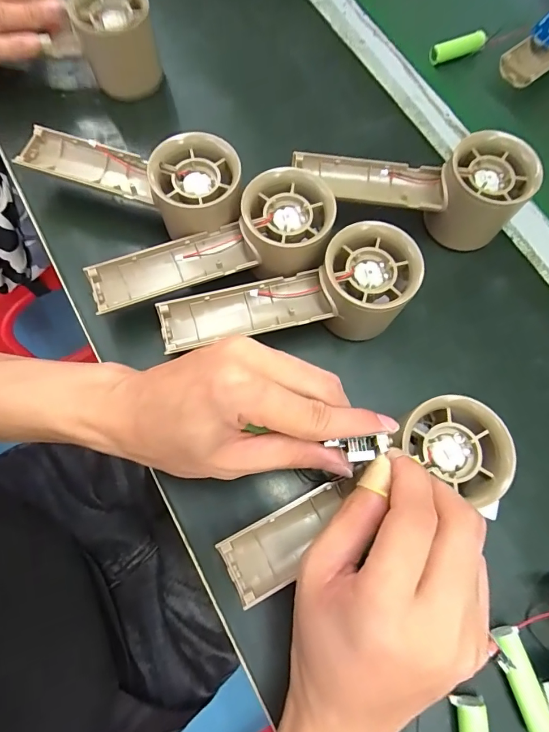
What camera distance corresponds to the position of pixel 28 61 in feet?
1.04

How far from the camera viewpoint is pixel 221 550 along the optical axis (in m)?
0.21

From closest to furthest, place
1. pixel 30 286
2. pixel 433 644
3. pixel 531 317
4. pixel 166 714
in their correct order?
1. pixel 433 644
2. pixel 531 317
3. pixel 166 714
4. pixel 30 286

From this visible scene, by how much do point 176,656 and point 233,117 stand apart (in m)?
0.48

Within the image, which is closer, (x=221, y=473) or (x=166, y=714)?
(x=221, y=473)

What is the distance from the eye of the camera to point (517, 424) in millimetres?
277

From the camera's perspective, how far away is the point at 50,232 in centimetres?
31.5

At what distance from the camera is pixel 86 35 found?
300 millimetres

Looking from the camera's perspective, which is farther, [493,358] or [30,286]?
[30,286]

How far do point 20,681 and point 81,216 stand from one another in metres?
0.32

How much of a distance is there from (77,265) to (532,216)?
34.7 centimetres

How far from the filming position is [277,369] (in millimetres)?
188

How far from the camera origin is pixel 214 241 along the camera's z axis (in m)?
0.27

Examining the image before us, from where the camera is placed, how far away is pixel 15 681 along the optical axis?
26.2cm

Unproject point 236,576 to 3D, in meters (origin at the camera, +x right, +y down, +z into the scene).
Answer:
(-0.020, 0.110, 0.217)

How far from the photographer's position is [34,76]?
0.33 metres

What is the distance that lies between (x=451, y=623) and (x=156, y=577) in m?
0.29

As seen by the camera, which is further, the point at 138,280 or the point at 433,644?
the point at 138,280

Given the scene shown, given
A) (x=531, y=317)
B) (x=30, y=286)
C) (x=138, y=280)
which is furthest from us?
(x=30, y=286)

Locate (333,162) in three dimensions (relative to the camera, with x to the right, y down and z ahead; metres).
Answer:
(0.042, -0.144, 0.293)

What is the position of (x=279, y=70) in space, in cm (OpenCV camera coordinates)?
(0.5, -26.8, 37.6)

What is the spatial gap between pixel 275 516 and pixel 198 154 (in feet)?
0.75

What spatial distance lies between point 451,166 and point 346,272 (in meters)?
0.11
